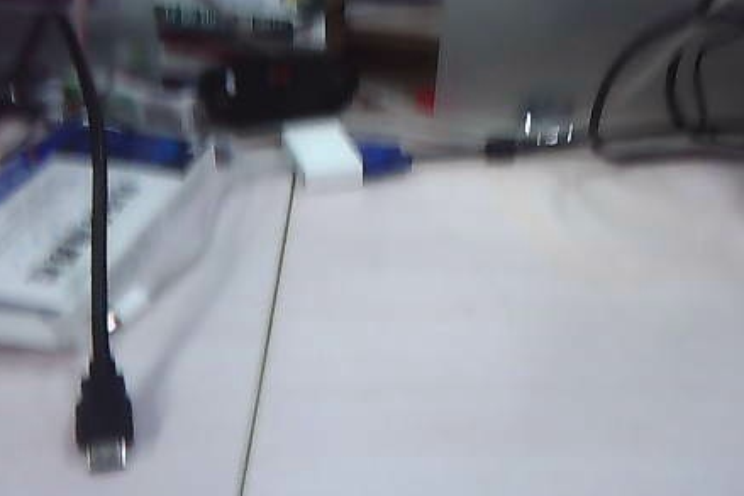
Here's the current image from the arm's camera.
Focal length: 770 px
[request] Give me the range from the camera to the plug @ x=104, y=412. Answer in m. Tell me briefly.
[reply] The range from the camera to the plug @ x=104, y=412 is 0.293 m.
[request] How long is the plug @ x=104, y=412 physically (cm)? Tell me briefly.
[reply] The overall length of the plug @ x=104, y=412 works out to 4.4 cm.
